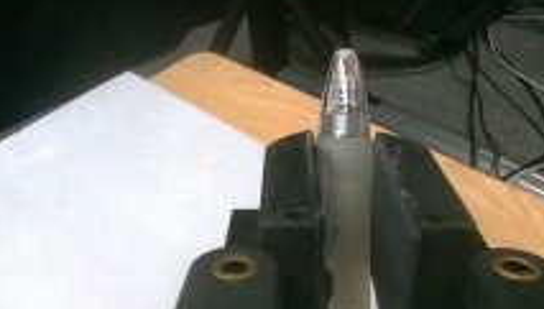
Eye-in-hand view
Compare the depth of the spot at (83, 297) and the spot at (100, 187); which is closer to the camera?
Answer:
spot at (83, 297)
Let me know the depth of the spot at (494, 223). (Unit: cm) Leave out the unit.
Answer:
40.4
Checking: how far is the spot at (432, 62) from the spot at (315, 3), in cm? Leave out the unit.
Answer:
41.2
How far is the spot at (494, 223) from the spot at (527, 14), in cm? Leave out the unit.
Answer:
167.0
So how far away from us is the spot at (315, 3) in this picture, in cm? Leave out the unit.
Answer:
156.7
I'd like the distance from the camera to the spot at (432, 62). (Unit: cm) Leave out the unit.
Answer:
168.2
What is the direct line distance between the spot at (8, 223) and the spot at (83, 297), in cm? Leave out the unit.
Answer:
10.5
